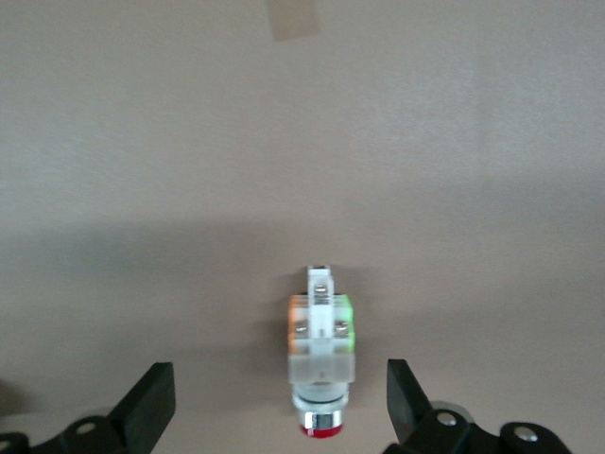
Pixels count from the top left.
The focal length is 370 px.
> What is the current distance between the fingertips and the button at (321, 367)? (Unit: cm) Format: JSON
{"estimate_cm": 1.8}
